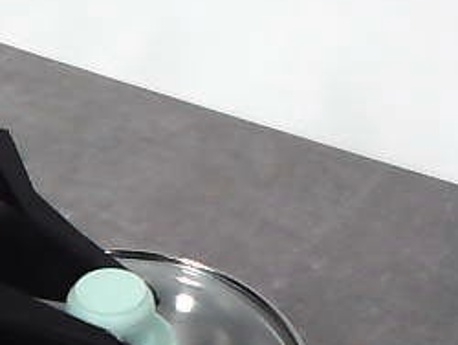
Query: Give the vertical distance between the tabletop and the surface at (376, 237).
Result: 0.0 centimeters
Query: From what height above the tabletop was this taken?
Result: 36.5 centimeters
